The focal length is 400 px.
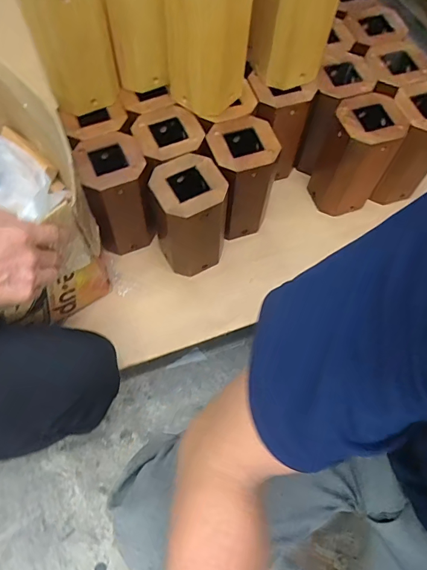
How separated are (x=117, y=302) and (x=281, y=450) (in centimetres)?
50.9

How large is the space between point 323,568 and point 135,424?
0.377m

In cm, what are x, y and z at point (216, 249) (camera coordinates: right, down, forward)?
(0.3, -5.5, 65.8)

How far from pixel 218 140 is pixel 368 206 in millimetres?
333

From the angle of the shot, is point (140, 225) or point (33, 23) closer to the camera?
point (33, 23)

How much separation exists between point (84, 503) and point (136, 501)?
395 mm

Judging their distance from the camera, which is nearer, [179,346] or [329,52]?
[179,346]

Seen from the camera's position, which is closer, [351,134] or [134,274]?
[351,134]

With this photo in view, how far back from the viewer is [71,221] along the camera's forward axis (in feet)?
1.630

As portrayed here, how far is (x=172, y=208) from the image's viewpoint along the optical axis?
0.540 metres

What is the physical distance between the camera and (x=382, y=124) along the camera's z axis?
2.163 feet

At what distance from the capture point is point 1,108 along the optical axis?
680 mm

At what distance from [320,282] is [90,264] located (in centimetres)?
41.4

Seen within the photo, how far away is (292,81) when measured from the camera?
0.665 meters

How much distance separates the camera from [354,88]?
26.26 inches

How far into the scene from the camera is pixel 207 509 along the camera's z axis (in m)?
0.220

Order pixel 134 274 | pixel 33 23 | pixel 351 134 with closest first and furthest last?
1. pixel 33 23
2. pixel 351 134
3. pixel 134 274

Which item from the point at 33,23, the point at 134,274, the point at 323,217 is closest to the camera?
the point at 33,23

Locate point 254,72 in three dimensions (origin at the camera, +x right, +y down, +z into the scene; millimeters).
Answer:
(63, -331, 659)

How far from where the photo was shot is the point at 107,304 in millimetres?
674

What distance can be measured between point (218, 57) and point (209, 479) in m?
0.545

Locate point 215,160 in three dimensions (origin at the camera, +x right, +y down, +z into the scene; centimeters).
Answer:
(0.0, -17.7, 59.1)

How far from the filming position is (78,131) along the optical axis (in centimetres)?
61.5
